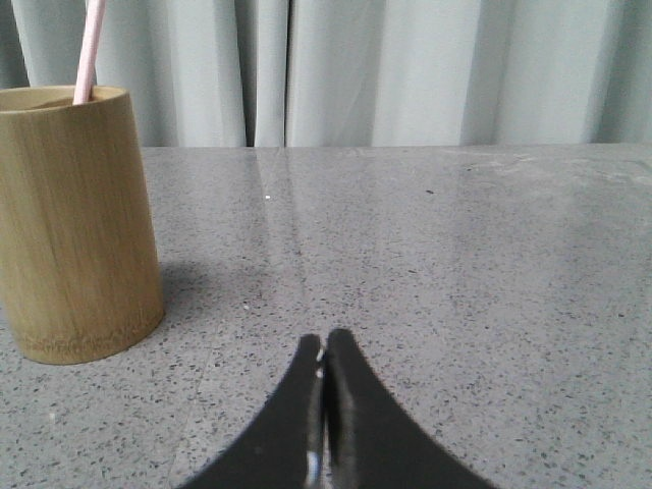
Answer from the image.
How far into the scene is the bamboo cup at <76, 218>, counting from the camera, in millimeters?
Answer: approximately 229 millimeters
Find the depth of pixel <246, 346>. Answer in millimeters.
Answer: approximately 272 millimeters
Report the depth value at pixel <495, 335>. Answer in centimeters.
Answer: approximately 28.0 centimeters
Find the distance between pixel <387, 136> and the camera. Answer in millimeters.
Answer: approximately 711 millimeters
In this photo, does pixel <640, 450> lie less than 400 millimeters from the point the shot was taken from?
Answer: yep
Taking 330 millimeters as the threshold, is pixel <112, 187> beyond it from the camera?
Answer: nope
